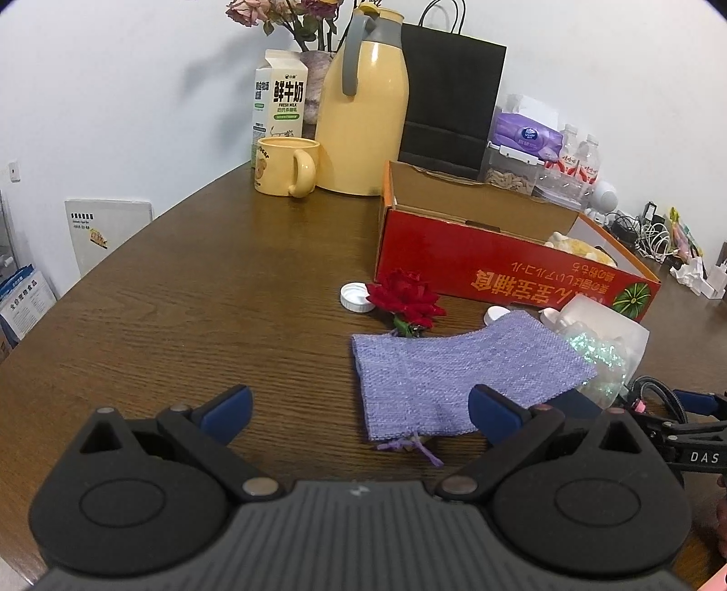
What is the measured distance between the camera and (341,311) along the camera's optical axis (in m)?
0.268

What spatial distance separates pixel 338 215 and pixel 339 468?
340mm

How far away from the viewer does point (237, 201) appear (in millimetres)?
436

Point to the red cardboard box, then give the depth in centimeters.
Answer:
(455, 259), 28.3 centimeters

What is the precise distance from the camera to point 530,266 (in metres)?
0.278

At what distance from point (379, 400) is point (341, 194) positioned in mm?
405

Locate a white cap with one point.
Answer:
(356,297)

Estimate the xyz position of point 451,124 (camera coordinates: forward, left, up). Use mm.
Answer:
(563, -171, 339)

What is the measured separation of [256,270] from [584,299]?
300 mm

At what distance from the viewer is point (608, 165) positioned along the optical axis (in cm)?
64.2

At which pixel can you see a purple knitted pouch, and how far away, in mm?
(455,377), 206 mm

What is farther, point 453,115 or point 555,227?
point 453,115

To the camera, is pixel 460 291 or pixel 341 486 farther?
pixel 460 291

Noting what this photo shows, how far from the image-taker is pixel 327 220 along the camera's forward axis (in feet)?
1.371

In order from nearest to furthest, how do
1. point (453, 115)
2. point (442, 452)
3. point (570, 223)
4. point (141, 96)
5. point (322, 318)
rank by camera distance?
point (442, 452) → point (322, 318) → point (570, 223) → point (453, 115) → point (141, 96)

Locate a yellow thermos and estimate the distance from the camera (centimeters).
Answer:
[364,113], 44.1 centimeters

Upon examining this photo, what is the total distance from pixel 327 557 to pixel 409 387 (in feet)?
0.491

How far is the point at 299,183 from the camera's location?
1.402 feet

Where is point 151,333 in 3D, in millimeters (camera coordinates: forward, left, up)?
(211, 151, -22)

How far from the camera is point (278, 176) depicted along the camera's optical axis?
452mm

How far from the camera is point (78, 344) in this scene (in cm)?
18.5
